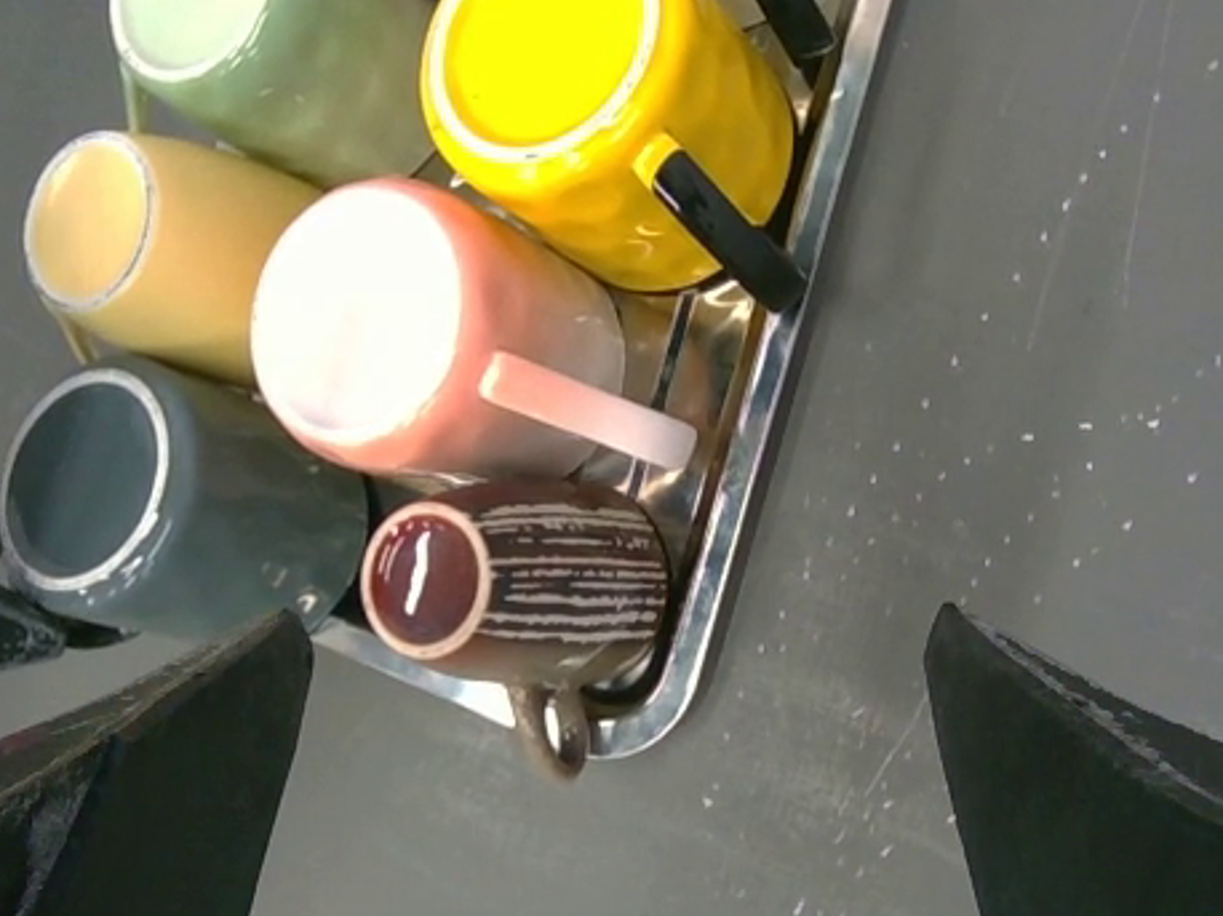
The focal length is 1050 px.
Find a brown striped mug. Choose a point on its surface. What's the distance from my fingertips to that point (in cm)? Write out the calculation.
Where the fingertips would meet: at (617, 634), depth ≈ 14.9 cm
Brown striped mug: at (516, 578), depth ≈ 27.5 cm
Forward = object depth − fingertip depth = 27.5 − 14.9 = 12.6 cm
Right of the fingertips ≈ -2.9 cm
Down from the fingertips ≈ 0.2 cm
Distance = √(forward² + right² + down²) = √(12.6² + (-2.9)² + 0.2²) = 12.9 cm
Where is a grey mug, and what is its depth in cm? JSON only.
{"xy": [124, 511], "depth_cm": 31.2}
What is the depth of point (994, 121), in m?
0.312
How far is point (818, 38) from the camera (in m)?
0.301
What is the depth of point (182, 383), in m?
0.328
